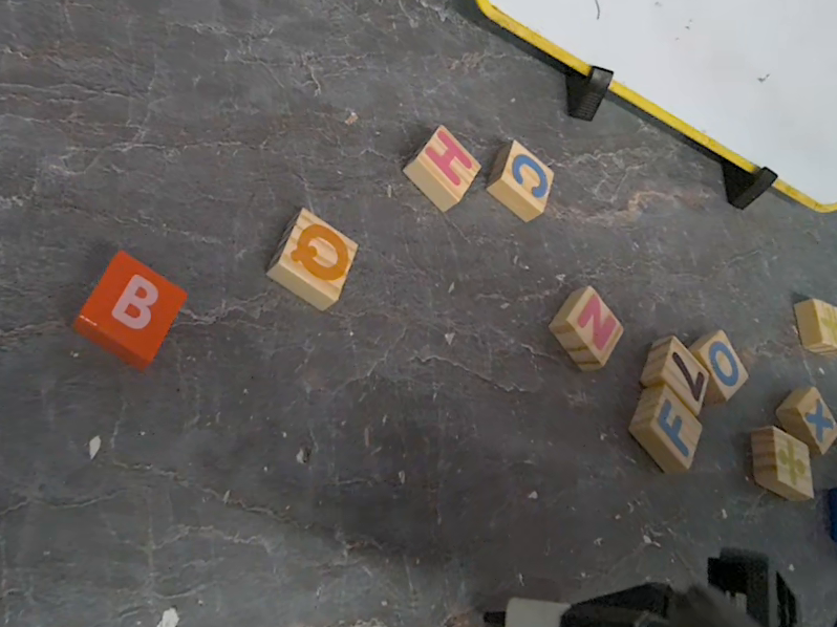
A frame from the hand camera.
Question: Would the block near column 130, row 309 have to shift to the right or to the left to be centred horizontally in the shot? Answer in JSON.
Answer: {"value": "right"}

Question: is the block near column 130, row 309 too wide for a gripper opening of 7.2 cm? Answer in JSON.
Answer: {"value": false}

